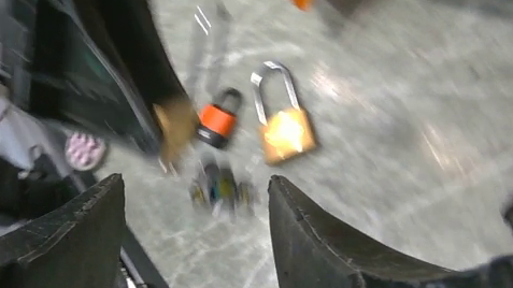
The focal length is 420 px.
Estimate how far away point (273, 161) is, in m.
0.440
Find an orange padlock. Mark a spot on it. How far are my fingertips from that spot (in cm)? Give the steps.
Where the fingertips would meet: at (195, 184), depth ≈ 14.9 cm
Orange padlock: at (216, 118), depth ≈ 49.3 cm
Forward = object depth - fingertip depth = 49.3 - 14.9 = 34.4 cm
Right of the fingertips ≈ 1.2 cm
Down from the fingertips ≈ -3.4 cm
Distance = sqrt(forward^2 + right^2 + down^2) = sqrt(34.4^2 + 1.2^2 + (-3.4)^2) = 34.6 cm
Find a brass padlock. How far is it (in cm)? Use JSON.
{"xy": [287, 137], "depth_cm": 43.4}
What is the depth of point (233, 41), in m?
0.534
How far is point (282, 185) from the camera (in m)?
0.134
